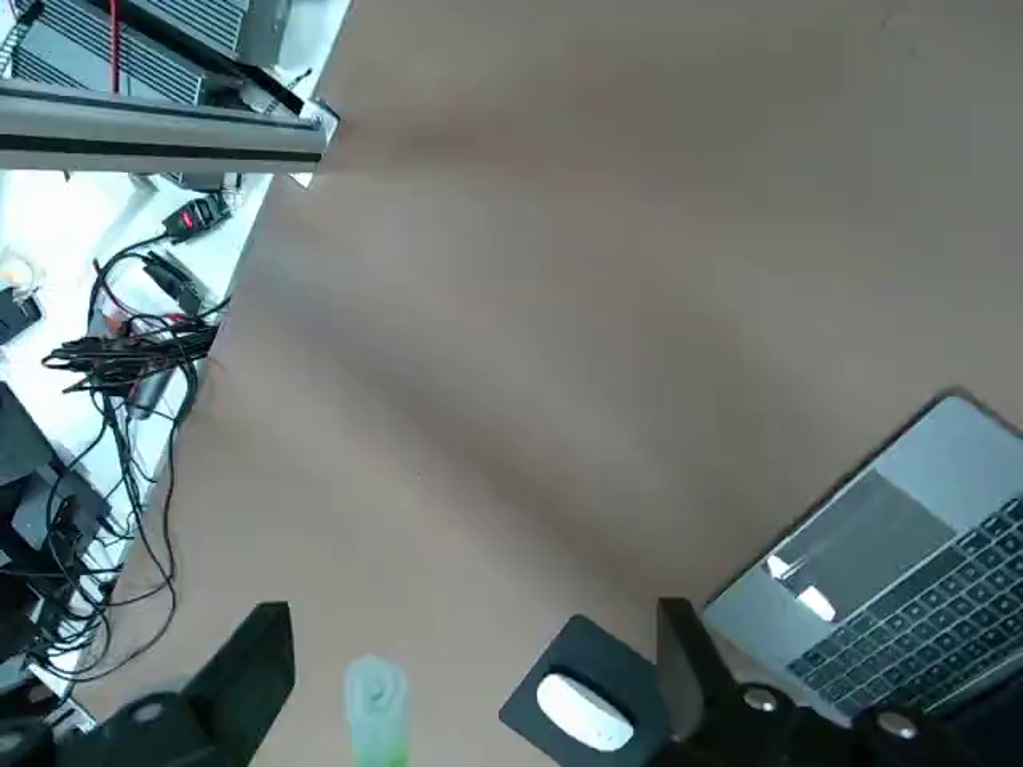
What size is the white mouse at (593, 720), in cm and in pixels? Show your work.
Real size ≈ 11.4 cm
Edges: (539, 685), (625, 742)
Size in the image = √((625 - 539)² + (742 - 685)²) = 103 px
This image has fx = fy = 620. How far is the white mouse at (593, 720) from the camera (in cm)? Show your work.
Depth = focal length · real size / size in the image = 620 · 11.4 / 103 = 68.6 cm
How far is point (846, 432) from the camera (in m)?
0.52
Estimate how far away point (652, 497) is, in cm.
60.5
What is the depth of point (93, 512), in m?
0.93
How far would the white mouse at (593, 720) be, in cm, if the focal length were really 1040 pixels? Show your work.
Depth = focal length · real size / size in the image = 1040 · 11.4 / 103 = 115.1 cm
